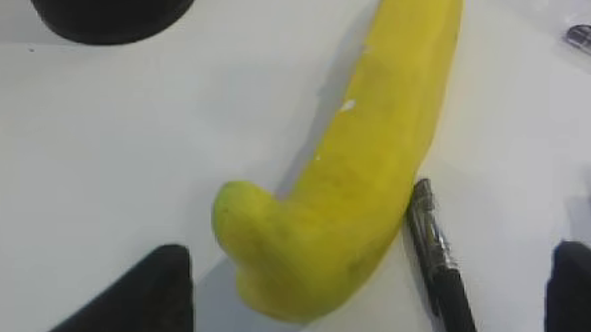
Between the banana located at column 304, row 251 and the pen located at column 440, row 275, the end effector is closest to the banana.
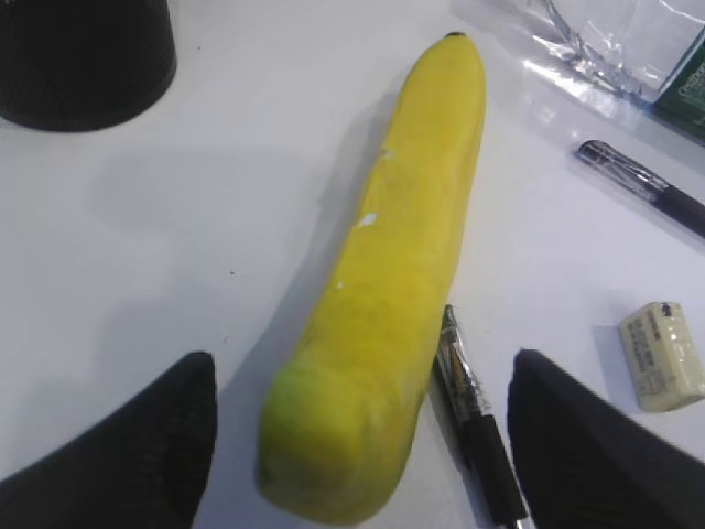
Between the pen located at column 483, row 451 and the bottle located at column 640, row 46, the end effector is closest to the pen.
